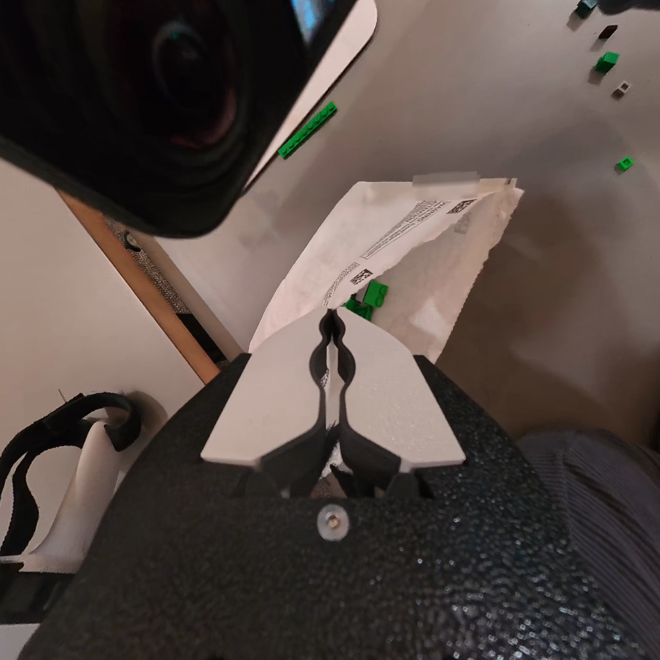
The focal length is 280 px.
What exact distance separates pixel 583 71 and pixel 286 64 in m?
0.332

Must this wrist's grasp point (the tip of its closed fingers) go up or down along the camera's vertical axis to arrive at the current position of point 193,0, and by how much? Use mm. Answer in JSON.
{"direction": "up", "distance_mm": 37}

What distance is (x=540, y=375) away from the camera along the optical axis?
244 mm

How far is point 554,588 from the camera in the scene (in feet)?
0.142

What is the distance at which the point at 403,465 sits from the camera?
6.3 centimetres

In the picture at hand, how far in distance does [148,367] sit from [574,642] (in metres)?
0.259

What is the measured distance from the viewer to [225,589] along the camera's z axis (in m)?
0.042

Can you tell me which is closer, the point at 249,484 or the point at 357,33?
the point at 249,484

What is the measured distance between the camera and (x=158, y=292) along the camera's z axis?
24.9cm

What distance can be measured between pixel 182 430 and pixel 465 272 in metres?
0.187

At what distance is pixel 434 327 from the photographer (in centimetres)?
20.0

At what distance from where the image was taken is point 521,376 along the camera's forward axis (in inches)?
9.66

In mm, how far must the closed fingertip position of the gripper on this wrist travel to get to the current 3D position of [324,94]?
232

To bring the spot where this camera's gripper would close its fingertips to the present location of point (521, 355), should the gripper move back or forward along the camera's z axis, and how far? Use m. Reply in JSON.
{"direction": "forward", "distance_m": 0.101}

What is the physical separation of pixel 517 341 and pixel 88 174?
288mm

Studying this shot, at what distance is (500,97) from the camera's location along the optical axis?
0.783ft

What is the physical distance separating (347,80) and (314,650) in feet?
1.121

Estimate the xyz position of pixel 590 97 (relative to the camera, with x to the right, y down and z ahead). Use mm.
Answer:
(219, -195, 232)

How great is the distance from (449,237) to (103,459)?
0.290 meters

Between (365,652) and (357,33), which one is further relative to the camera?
(357,33)

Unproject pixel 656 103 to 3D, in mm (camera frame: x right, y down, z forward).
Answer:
(269, -187, 228)

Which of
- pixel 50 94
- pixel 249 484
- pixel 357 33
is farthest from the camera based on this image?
pixel 357 33

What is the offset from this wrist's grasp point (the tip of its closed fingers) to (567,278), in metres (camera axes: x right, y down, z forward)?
(0.204, -0.035, 0.095)

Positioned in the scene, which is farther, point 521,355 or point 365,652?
point 521,355

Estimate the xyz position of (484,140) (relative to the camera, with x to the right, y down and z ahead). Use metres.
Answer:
(0.134, -0.165, 0.241)

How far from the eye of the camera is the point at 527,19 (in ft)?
0.769

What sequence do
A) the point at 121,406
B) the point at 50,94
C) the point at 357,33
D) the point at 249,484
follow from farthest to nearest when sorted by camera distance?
the point at 357,33 → the point at 121,406 → the point at 249,484 → the point at 50,94
